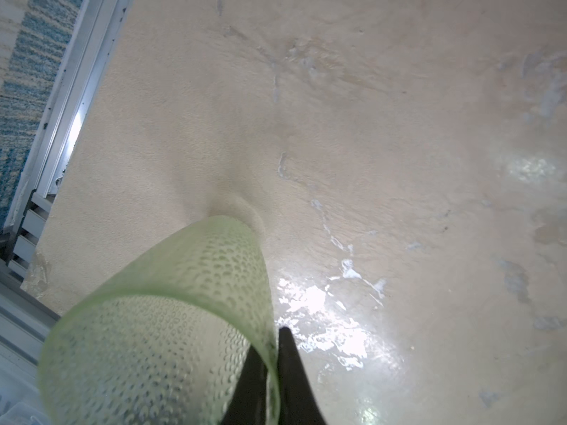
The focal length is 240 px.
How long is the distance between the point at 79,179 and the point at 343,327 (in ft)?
0.785

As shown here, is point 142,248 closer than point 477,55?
No

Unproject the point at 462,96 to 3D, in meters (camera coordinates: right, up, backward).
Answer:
(0.113, 0.069, -0.154)

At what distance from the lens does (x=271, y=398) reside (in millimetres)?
70

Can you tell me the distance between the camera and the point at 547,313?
18.1 centimetres

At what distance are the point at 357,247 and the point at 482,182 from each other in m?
0.090

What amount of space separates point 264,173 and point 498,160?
0.154 meters

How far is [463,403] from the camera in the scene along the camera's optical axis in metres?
0.202

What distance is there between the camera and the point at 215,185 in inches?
6.96

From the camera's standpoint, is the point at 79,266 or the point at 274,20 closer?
the point at 274,20

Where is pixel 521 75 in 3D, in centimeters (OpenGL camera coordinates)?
(14.4, 7.8, -15.0)

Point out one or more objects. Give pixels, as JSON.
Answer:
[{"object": "see-through yellow-green cup", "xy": [166, 312]}]

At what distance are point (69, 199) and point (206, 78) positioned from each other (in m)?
0.149

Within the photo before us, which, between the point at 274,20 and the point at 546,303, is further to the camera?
the point at 546,303

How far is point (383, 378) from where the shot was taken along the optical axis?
0.202m

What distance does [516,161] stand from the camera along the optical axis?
0.160m

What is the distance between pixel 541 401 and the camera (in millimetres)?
196

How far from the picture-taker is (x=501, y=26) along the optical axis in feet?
0.475
